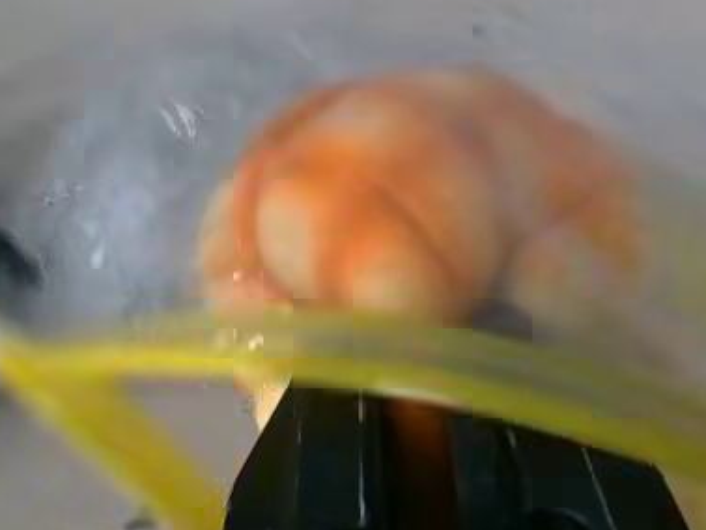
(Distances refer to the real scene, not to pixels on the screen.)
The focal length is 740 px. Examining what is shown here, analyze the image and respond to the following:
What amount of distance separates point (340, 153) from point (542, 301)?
0.03m

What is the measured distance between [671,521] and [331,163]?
0.170 feet

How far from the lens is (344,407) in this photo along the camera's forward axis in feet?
0.23

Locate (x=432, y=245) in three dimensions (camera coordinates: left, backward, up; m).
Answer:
(-0.009, -0.081, 0.002)

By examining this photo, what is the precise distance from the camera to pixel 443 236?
82 mm

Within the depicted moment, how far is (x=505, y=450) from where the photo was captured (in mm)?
67

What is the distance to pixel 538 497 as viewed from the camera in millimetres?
62

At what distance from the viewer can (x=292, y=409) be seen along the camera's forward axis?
0.07 metres

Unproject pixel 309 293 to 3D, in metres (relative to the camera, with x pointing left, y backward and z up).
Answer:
(0.005, -0.084, -0.003)

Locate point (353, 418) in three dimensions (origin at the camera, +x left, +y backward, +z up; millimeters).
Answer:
(0, -69, -15)

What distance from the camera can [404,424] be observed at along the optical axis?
71mm

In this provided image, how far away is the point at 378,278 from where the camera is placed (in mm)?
79

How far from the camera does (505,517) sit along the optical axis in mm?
64

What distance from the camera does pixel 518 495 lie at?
0.06 meters
